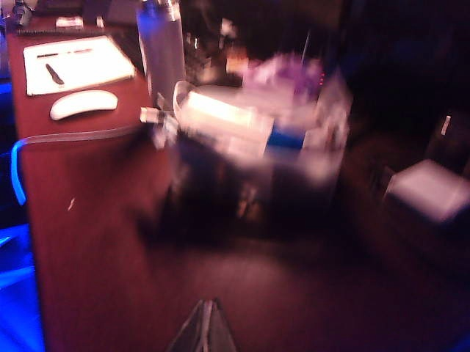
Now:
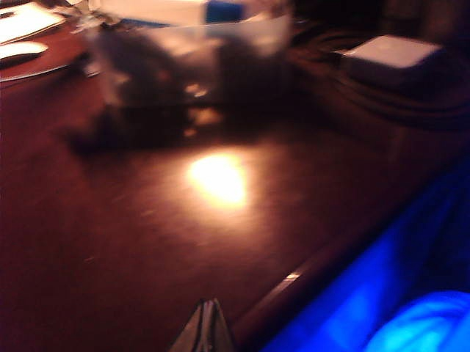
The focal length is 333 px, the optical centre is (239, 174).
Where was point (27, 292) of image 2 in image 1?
out of view
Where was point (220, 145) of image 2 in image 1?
[262, 258]
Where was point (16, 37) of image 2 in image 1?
[94, 84]
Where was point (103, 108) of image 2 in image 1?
[166, 189]
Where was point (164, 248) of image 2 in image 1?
out of view
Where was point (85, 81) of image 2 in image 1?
[153, 150]
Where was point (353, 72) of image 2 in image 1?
[391, 197]
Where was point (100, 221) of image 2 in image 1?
[156, 324]
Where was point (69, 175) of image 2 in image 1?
[133, 264]
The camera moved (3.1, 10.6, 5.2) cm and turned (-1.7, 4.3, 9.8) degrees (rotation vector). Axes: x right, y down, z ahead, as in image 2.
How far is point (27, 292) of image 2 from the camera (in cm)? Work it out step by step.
Match in image 1: out of view, so can't triangulate
Depth by eye ≈ 21.1 cm
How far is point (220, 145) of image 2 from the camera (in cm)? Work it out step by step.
Match in image 1: (262, 258)
Lens distortion: small
Without the rotation = (262, 258) rotated by (1.7, -4.3, -9.8) degrees = (250, 244)
Disparity in y = 244 - 145 = 99 px
Pixels from centre = 244 - 174 = 70 px
Depth = (focal length · move down - pixels from centre · move ahead) / disparity = (333 · 10.6 - 70 · 5.2) / 99 = (3529.8 - 364) / 99 = 3165.8 / 99 = 32.0 cm
